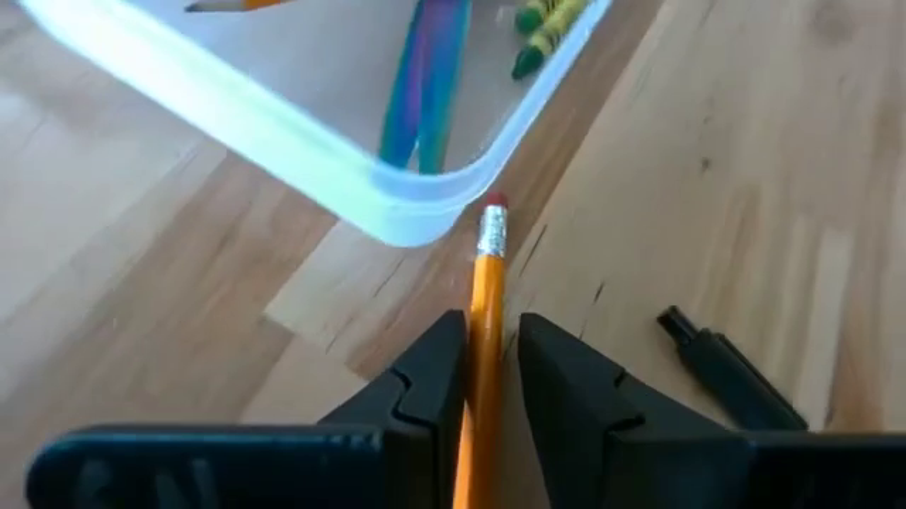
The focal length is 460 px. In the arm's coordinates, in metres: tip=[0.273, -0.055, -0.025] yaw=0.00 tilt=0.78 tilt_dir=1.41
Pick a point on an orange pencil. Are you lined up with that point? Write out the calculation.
Orange pencil: at (487, 289)
Going straight down, the gripper lands at: (498, 337)
Offset right in the image ~ -0.006 m
Offset up in the image ~ 0.006 m
Image right, in the arm's axes = (cos(yaw), sin(yaw)) = (cos(0.00), sin(0.00)) = (1.000, 0.000)
Image up, in the arm's axes = (-sin(yaw), cos(yaw)) = (0.000, 1.000)
Move = offset right * image right + offset up * image up = -0.006 * (1.000, 0.000) + 0.006 * (0.000, 1.000) = (-0.006, 0.006) m
Target = tip + move = (0.273, -0.055) + (-0.006, 0.006) = (0.267, -0.049) m
Distance to move = sqrt((-0.006)**2 + 0.006**2) = 0.008 m
Lined up (within 0.02 m)? 0.008 < 0.02, so yes
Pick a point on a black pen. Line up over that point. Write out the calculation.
Black pen: at (729, 375)
Going straight down, the gripper lands at: (498, 337)
Offset right in the image ~ 0.043 m
Offset up in the image ~ -0.011 m
Image right, in the arm's axes = (cos(yaw), sin(yaw)) = (cos(0.00), sin(0.00)) = (1.000, 0.000)
Image up, in the arm's axes = (-sin(yaw), cos(yaw)) = (0.000, 1.000)
Move = offset right * image right + offset up * image up = 0.043 * (1.000, 0.000) + (-0.011) * (0.000, 1.000) = (0.043, -0.011) m
Target = tip + move = (0.273, -0.055) + (0.043, -0.011) = (0.316, -0.066) m
Distance to move = sqrt(0.043**2 + (-0.011)**2) = 0.044 m
Lined up to begin with (within 0.02 m)? 0.044 >= 0.02, so no
